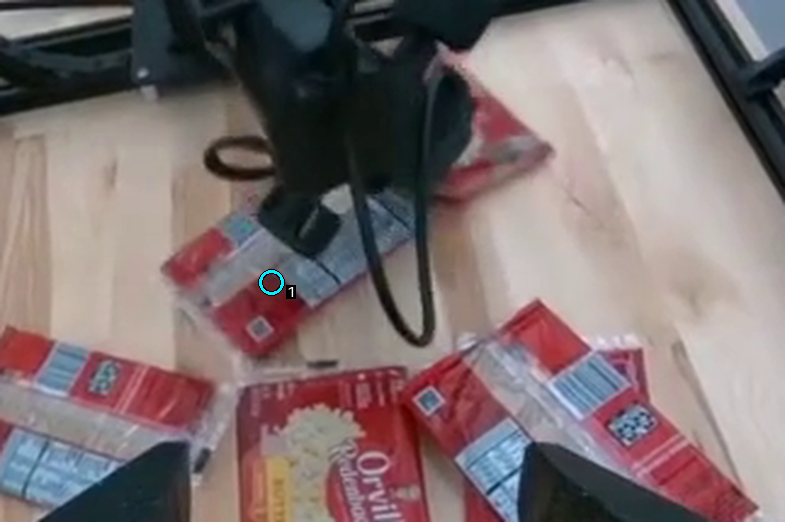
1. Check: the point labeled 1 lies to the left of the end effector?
Yes.
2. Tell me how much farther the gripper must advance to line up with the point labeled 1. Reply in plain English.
Estimated 40.8 cm.
